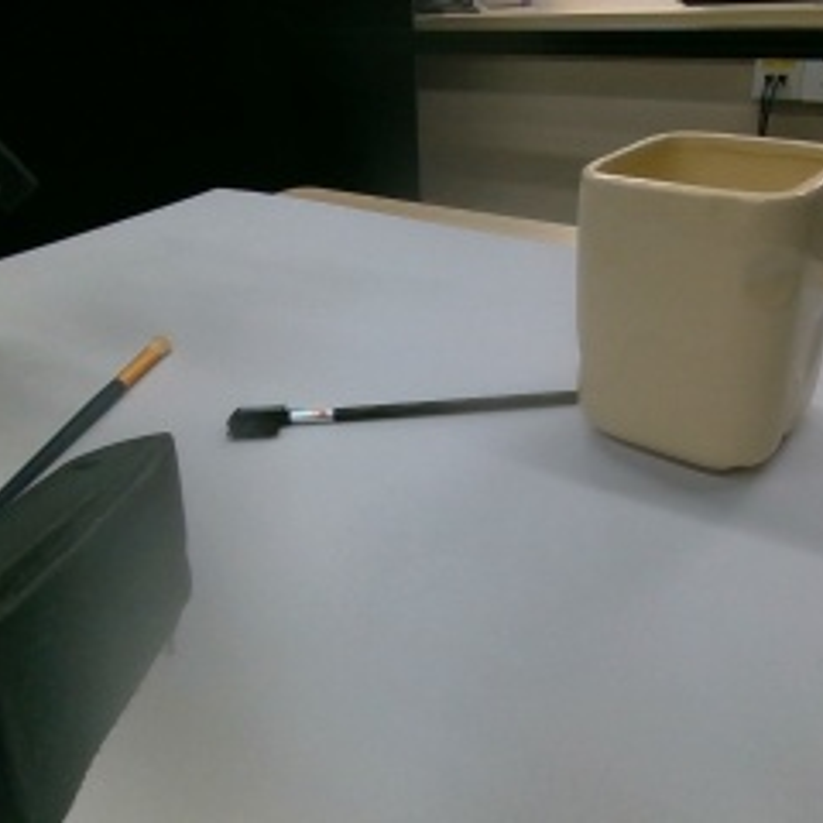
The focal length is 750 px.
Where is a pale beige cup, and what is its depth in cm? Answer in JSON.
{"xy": [711, 210], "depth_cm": 23.7}
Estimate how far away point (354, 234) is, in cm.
57.3
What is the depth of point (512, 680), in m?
0.21
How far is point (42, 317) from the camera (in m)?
0.47
